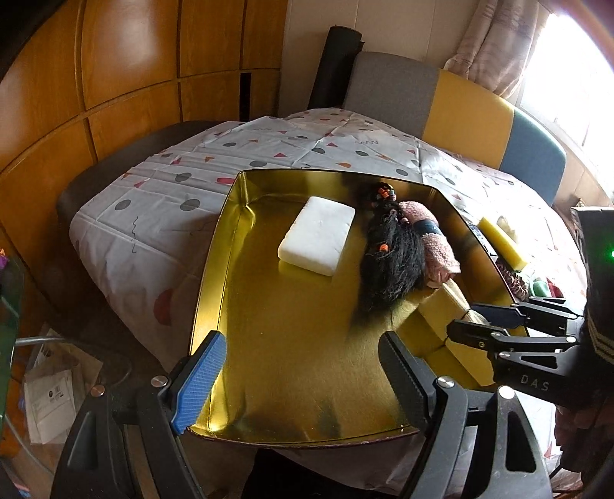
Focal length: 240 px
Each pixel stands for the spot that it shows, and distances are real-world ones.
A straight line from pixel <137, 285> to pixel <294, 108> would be 144.8 centimeters long.
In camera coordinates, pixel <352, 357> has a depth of 17.6 centimeters.
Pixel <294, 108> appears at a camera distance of 123.0 centimeters.
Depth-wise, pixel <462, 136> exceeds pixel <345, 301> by 49.7 centimeters.
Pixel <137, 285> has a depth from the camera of 20.4 centimeters.
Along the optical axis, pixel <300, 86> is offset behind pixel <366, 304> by 90.8 centimeters.
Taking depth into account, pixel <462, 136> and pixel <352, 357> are 103.9 centimeters apart.
